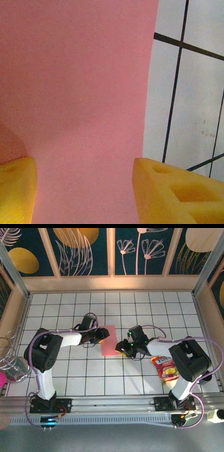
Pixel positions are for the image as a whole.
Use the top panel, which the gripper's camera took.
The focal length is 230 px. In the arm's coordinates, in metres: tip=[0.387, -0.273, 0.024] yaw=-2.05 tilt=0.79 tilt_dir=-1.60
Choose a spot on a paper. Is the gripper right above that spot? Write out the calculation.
Paper: at (69, 70)
Going straight down, the gripper lands at: (61, 156)
Error right in the image: about 0.004 m
Error up in the image: about 0.038 m
Image right, in the arm's axes = (cos(yaw), sin(yaw)) = (cos(-2.05), sin(-2.05)) = (-0.461, -0.887)
Image up, in the arm's axes = (-sin(yaw), cos(yaw)) = (0.887, -0.461)
Move = error right * image right + error up * image up = 0.004 * (-0.461, -0.887) + 0.038 * (0.887, -0.461) = (0.032, -0.021) m
Goal = tip + move = (0.387, -0.273) + (0.032, -0.021) = (0.419, -0.294) m
Distance to move = sqrt(0.032^2 + (-0.021)^2) = 0.038 m
Lined up (within 0.02 m)? 0.038 >= 0.02, so no
